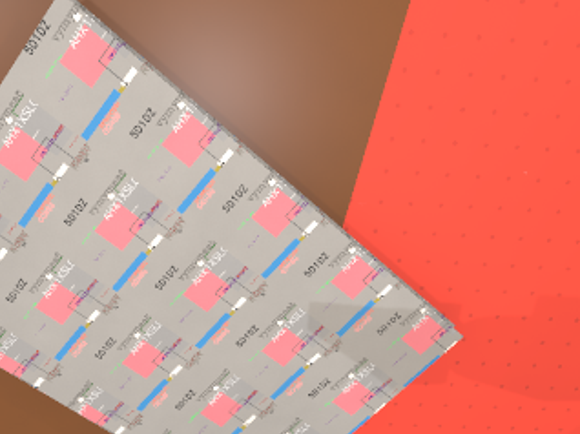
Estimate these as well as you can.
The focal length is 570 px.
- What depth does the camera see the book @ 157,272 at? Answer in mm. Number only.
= 264
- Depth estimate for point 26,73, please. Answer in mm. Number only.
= 232
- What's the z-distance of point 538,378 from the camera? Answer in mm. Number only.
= 324
